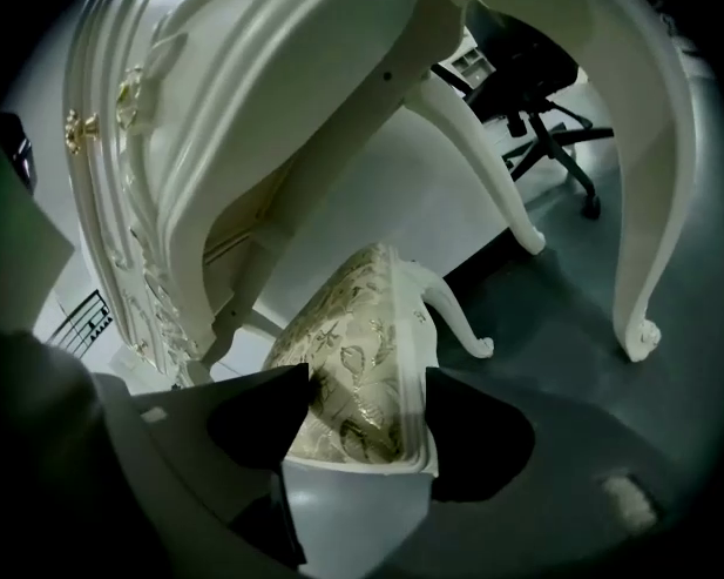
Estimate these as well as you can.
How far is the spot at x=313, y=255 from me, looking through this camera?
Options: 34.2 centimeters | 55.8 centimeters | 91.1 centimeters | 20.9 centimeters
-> 55.8 centimeters
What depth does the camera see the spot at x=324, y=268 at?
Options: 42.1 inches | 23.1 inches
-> 23.1 inches
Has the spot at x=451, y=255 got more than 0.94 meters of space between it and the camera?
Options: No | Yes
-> No
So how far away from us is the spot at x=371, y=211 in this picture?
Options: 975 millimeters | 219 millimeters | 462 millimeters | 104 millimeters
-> 462 millimeters
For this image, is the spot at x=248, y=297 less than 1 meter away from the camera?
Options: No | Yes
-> Yes
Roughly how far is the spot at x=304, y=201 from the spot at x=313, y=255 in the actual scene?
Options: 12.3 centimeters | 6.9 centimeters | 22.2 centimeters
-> 22.2 centimeters
